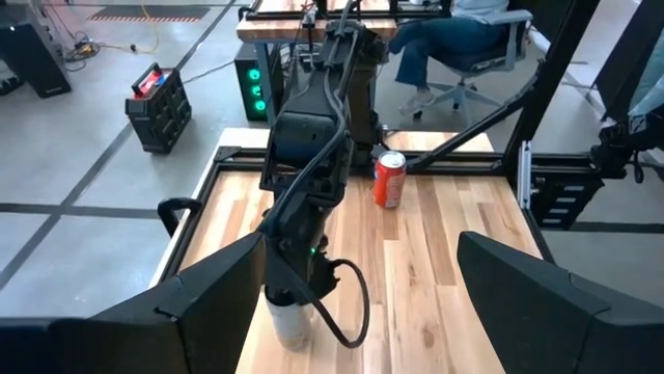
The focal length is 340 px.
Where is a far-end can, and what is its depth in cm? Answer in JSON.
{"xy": [390, 164], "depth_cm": 69.4}
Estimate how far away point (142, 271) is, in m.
1.656
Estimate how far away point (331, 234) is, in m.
0.723
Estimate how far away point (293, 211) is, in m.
0.298
